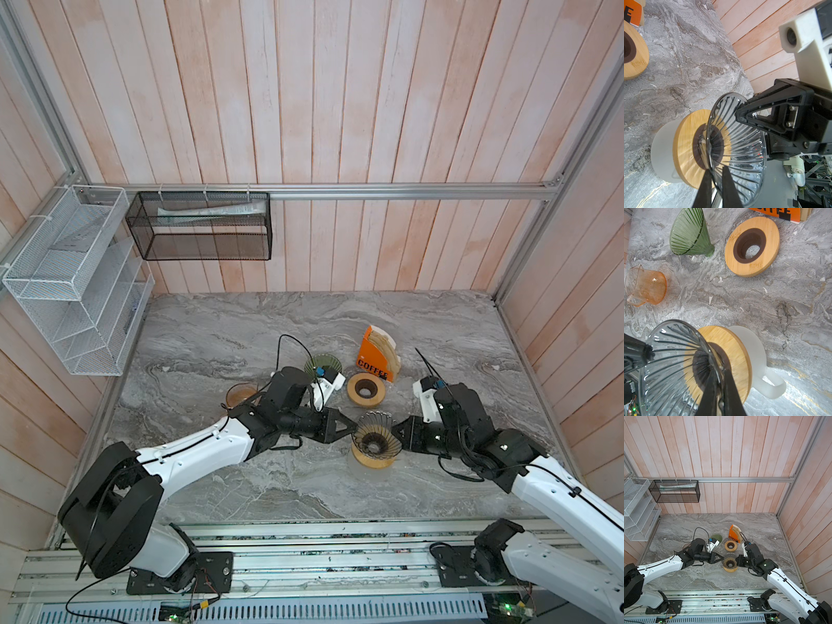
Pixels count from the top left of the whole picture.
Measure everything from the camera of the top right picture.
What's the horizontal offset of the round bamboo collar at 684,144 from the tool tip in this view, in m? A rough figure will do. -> 0.04 meters to the left
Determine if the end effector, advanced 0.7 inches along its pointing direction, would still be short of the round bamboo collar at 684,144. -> yes
